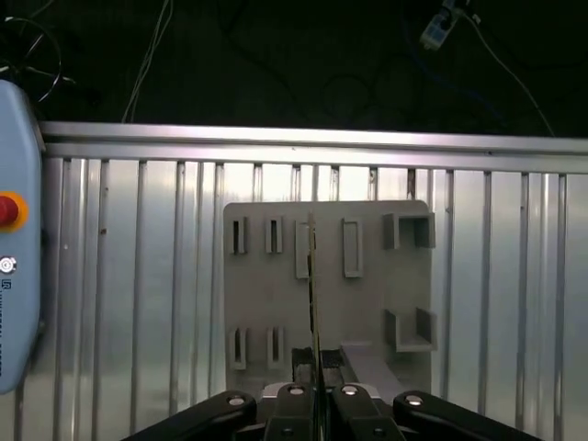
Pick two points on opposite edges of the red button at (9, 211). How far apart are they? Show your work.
Real size ~ 2.6 cm
Edge pixels: (9, 197), (9, 226)
Size in pixels = 226 - 197 = 29 px
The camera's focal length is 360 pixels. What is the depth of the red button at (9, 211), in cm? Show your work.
Depth = focal length * real size / size in pixels = 360 * 2.6 / 29 = 32.3 cm
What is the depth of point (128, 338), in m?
0.373
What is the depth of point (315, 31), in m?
1.221
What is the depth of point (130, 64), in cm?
122.2
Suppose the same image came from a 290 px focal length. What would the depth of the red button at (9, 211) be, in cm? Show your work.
Depth = focal length * real size / size in pixels = 290 * 2.6 / 29 = 26.0 cm
